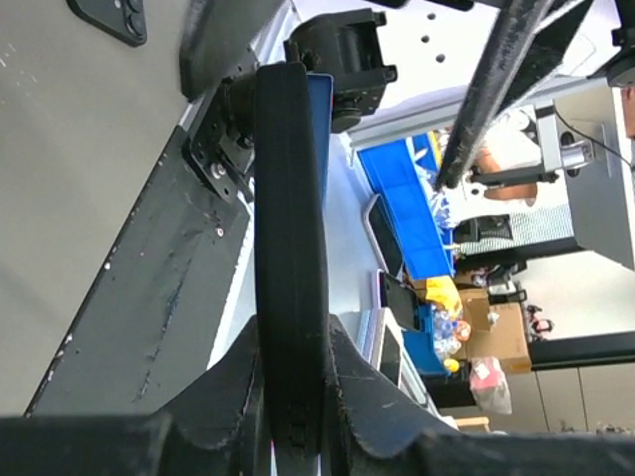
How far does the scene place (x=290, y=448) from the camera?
9.9 centimetres

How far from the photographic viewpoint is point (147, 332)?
334 millimetres

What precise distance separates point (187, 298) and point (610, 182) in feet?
2.836

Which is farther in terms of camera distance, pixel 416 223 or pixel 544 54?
pixel 416 223

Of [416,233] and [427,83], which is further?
[416,233]

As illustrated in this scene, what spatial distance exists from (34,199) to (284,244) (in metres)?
0.244

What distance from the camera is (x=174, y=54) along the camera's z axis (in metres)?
0.437

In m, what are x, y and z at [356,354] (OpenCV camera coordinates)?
(0.008, 0.024, 0.108)

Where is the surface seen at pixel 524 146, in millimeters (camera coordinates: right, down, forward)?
(384, -169, 992)

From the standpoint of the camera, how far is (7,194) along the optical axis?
0.858 ft

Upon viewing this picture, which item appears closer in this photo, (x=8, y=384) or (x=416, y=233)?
(x=8, y=384)

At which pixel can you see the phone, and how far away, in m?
(289,205), 0.087 m

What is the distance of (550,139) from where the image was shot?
95.1 centimetres

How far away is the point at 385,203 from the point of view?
941mm

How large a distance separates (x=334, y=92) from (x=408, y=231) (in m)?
0.600

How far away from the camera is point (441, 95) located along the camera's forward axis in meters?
0.796

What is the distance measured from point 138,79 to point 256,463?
1.185 ft

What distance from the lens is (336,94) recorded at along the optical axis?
1.358ft
